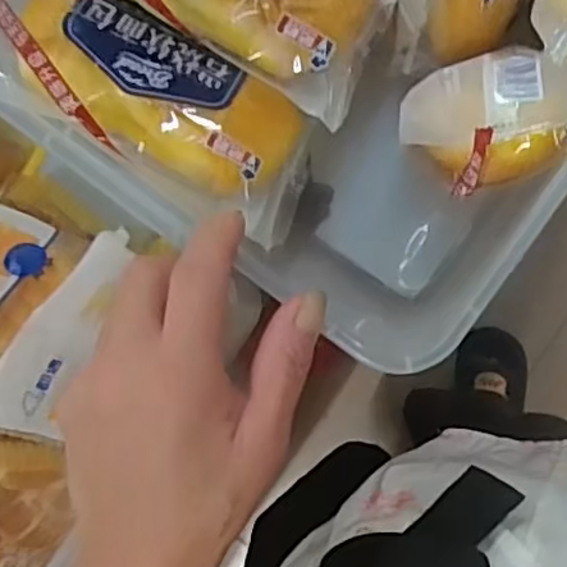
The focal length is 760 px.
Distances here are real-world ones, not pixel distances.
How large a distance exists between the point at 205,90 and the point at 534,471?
26.0 cm

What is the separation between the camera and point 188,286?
11.45 inches

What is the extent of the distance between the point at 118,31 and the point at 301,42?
0.077 metres

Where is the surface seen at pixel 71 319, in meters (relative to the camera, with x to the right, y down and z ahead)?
(-0.091, 0.016, 0.341)

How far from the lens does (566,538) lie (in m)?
0.348

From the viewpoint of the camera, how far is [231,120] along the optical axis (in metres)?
0.332

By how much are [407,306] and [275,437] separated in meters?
0.174

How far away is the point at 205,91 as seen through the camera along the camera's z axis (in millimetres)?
328

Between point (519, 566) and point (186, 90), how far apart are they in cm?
25.5

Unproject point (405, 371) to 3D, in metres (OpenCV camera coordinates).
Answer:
(0.050, 0.036, 0.306)

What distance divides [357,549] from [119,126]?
8.81 inches

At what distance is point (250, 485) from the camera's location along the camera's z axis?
293 millimetres

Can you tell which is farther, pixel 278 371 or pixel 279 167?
pixel 279 167

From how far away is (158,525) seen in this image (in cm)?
28.4

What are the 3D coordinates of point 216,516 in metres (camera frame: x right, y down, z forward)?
(-0.024, 0.087, 0.288)

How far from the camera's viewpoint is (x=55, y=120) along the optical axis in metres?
0.334

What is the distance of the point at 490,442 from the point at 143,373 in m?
0.255

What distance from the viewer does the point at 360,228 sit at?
45.7 centimetres

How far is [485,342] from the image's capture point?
118.4cm

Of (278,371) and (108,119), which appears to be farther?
(108,119)

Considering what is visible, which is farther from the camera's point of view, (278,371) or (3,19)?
(3,19)
